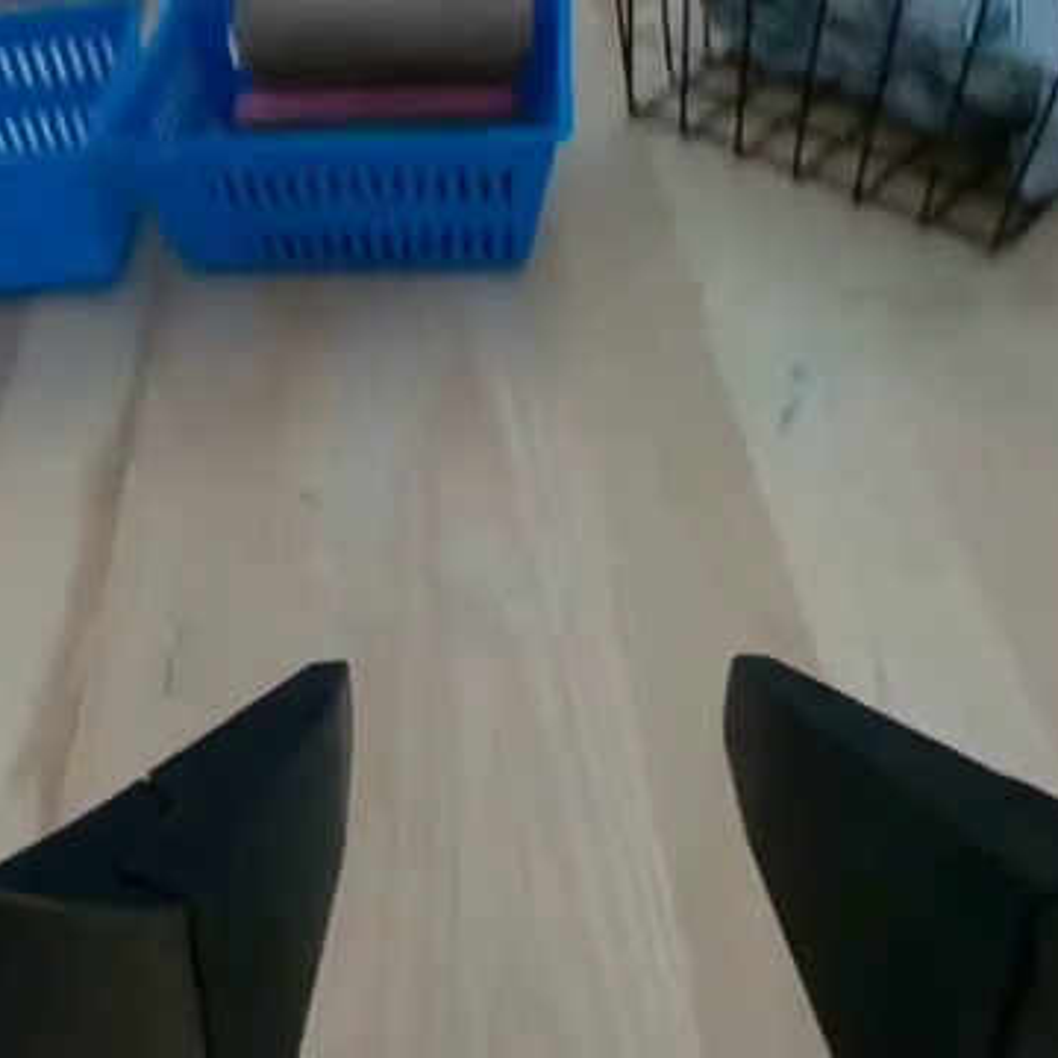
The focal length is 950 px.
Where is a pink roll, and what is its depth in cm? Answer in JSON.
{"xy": [380, 107], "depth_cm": 33.9}
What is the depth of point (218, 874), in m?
0.062
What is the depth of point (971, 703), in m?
0.224
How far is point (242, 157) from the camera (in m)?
0.297
